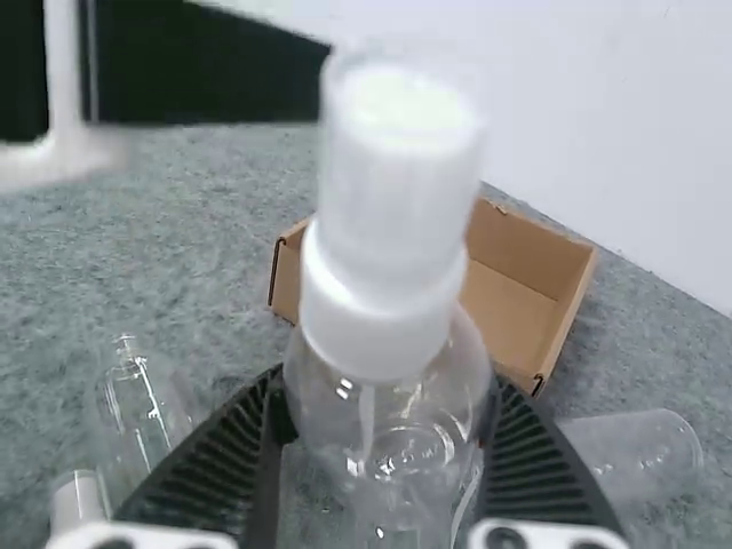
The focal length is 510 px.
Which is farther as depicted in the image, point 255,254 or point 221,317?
point 255,254

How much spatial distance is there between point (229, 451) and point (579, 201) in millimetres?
423

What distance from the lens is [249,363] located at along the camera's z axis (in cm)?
26.5

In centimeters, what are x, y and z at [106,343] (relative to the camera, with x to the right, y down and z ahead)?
(-13.3, 3.3, 25.4)

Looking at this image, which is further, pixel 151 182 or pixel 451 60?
pixel 451 60

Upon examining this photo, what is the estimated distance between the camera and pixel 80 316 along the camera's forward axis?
0.861 ft

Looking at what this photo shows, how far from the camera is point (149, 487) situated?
3.22 inches

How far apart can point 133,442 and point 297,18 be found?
0.51 m

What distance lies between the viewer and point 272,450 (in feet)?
0.34

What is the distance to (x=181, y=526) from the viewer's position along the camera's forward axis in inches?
3.02

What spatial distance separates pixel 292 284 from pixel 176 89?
0.633 feet

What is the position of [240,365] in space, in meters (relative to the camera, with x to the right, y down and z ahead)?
(-0.070, 0.046, 0.262)

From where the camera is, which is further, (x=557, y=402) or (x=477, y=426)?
(x=557, y=402)

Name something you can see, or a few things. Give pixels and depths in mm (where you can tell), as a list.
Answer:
- clear bottle (388, 376)
- empty cardboard box (522, 281): 377 mm

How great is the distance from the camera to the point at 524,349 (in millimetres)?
323

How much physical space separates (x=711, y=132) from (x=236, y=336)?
1.179ft

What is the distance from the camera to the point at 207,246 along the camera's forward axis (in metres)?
0.33

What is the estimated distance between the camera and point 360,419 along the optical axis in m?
0.11
